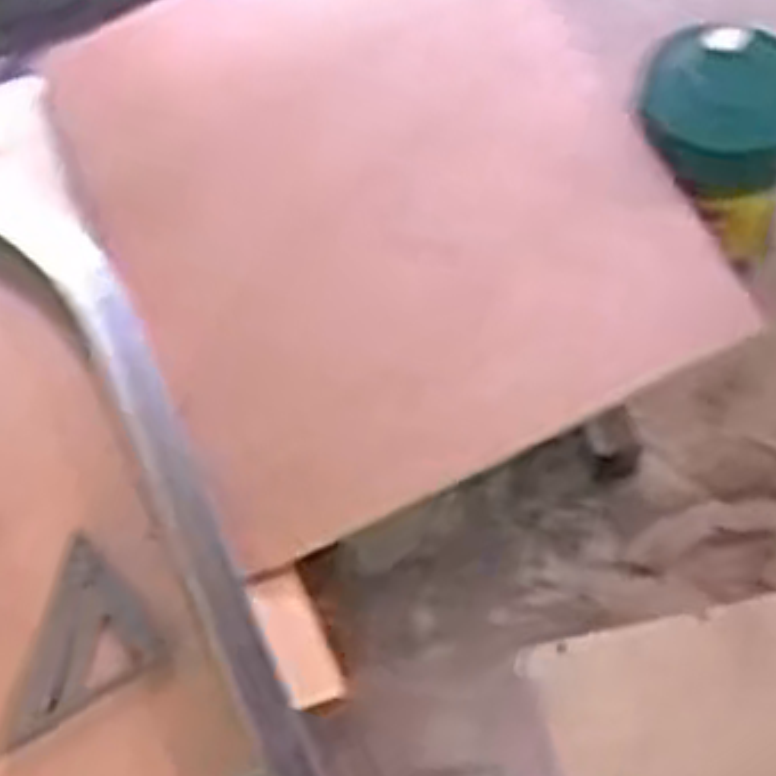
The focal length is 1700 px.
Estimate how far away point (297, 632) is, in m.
1.584
